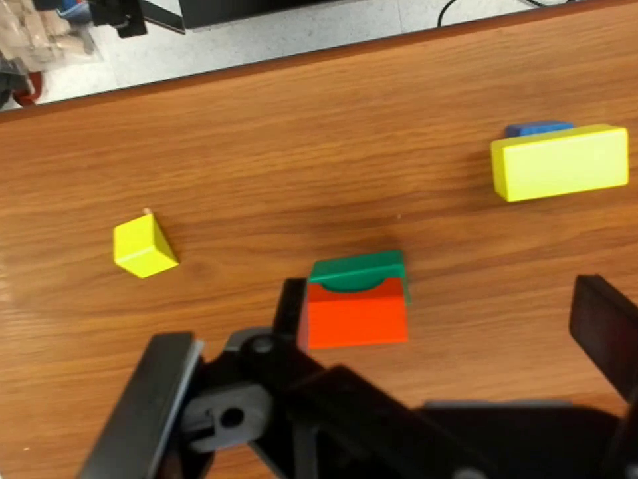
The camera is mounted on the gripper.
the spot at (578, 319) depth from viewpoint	151 mm
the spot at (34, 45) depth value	1047 mm
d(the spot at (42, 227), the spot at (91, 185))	50 mm
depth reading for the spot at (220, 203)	331 mm
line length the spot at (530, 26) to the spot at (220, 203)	221 mm
